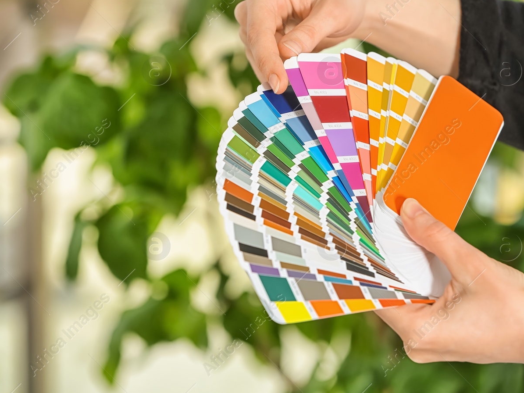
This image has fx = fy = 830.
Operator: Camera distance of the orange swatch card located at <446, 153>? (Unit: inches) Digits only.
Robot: 23.0
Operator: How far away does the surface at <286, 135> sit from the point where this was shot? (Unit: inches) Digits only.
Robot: 22.6
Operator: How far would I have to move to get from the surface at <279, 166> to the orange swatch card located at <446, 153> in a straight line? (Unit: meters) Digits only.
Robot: 0.120
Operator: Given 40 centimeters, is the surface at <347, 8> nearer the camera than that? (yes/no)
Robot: No.
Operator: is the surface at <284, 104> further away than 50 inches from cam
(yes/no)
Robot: No.
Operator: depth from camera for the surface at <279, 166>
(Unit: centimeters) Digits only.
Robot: 57.3
